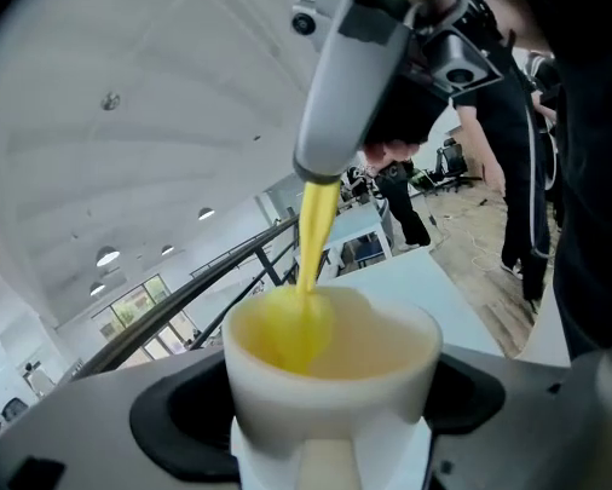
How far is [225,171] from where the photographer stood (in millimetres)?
5506

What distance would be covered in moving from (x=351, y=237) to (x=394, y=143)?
128.1 centimetres

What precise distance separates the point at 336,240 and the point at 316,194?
4.333ft

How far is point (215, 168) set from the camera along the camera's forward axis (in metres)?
5.470

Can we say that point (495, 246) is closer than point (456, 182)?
Yes

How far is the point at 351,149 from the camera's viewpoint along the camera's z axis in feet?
0.221

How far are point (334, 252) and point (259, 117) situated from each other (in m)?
3.912

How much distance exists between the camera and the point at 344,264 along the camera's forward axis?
2663 millimetres

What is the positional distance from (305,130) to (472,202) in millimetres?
3770

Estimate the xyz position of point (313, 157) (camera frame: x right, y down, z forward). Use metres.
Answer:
(0.003, -0.036, 0.072)

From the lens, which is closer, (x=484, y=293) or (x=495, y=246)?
(x=484, y=293)

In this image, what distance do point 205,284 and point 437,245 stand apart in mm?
2381

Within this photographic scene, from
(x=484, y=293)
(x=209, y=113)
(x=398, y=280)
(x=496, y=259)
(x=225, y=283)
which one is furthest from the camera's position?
(x=225, y=283)

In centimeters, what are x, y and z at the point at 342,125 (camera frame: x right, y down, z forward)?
(1.3, -4.7, 6.3)

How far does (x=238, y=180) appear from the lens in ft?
18.570

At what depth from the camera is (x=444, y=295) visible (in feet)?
1.103

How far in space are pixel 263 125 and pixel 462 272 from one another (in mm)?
5422

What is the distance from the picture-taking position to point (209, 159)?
15.536 feet

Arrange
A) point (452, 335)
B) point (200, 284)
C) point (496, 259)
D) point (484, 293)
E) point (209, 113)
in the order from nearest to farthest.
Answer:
point (452, 335)
point (200, 284)
point (484, 293)
point (496, 259)
point (209, 113)

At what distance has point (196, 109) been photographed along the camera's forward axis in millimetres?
2730

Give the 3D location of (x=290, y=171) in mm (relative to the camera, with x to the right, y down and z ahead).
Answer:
(-501, -2335, 5587)

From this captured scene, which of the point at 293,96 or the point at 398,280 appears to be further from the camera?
the point at 293,96

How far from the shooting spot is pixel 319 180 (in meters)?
0.078
